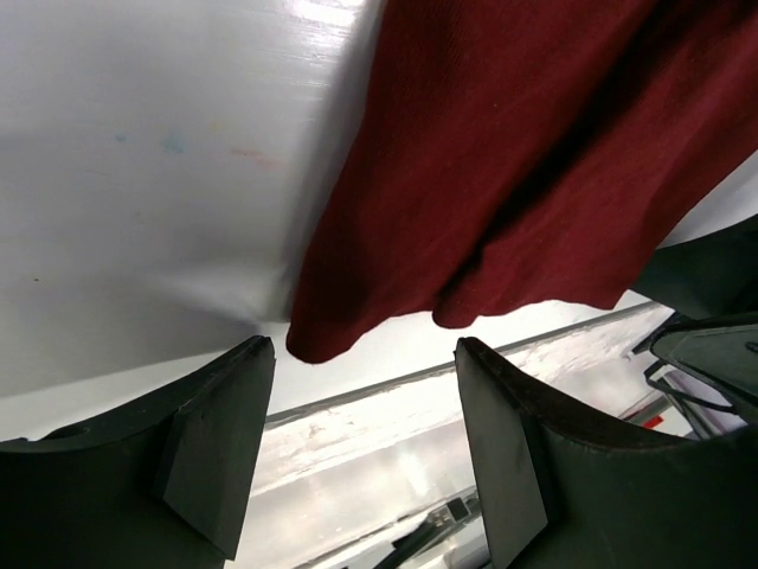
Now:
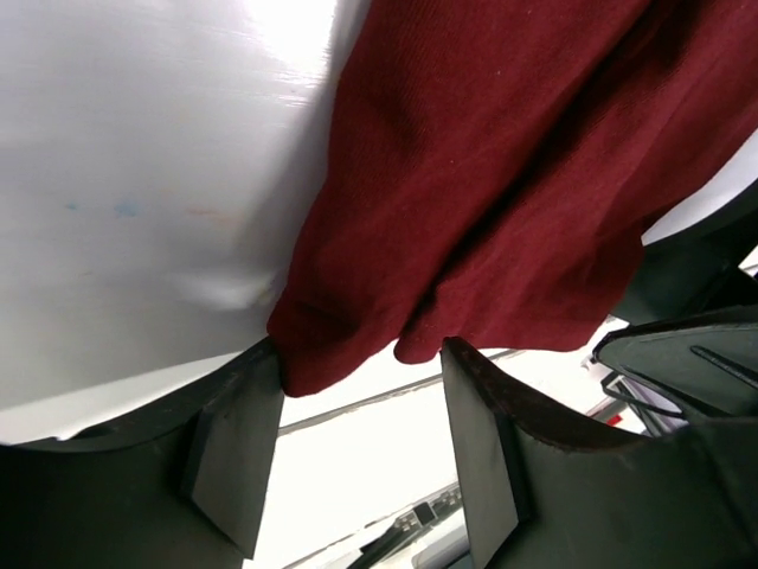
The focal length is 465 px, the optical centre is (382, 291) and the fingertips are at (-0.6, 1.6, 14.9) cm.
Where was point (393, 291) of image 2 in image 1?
[434, 251]
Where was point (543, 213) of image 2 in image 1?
[603, 173]
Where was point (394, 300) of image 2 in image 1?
[434, 262]
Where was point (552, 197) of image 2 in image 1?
[614, 153]
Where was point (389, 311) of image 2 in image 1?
[427, 273]
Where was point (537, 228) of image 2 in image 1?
[594, 190]
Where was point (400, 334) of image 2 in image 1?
[440, 297]
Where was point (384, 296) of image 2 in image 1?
[422, 258]
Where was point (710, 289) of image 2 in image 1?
out of view
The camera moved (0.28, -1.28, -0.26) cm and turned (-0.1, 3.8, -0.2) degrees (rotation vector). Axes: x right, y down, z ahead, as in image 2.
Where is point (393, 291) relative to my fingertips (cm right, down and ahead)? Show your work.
Same point in image 1: (434, 251)
Lens distortion: small
Without the rotation = (434, 251) rotated by (0.1, -3.8, 0.2) degrees = (403, 251)
Disparity in y = 251 − 291 = -40 px
Pixels from centre = 251 − 291 = -40 px
Depth = (focal length × move down − pixels from centre × move ahead) / disparity = (465 × (-1.28) − (-40) × (-0.26)) / (-40) = (-595.2 − 10.4) / (-40) = -605.6 / (-40) = 15.1 cm
Right of the camera = (x − centre x) × depth / focal length = (393 − 382) × 15.1 / 465 = 0.4 cm
Down from the camera = (y − centre y) × depth / focal length = (291 − 291) × 15.1 / 465 = 0.0 cm
Offset = (right, down, depth) − fingertips = (0.4, 0.0, 15.1) − (-0.6, 1.6, 14.9) = (1.0, -1.6, 0.2) cm
Between the fingers? maybe
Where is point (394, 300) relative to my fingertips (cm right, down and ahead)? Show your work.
Same point in image 1: (434, 262)
Lens distortion: small
Without the rotation = (434, 262) rotated by (0.1, -3.8, 0.2) degrees = (403, 261)
Disparity in y = 261 − 300 = -39 px
Pixels from centre = 261 − 291 = -30 px
Depth = (focal length × move down − pixels from centre × move ahead) / disparity = (465 × (-1.28) − (-30) × (-0.26)) / (-39) = (-595.2 − 7.8) / (-39) = -603 / (-39) = 15.5 cm
Right of the camera = (x − centre x) × depth / focal length = (394 − 382) × 15.5 / 465 = 0.4 cm
Down from the camera = (y − centre y) × depth / focal length = (300 − 291) × 15.5 / 465 = 0.3 cm
Offset = (right, down, depth) − fingertips = (0.4, 0.3, 15.5) − (-0.6, 1.6, 14.9) = (1.0, -1.3, 0.6) cm
Between the fingers? maybe
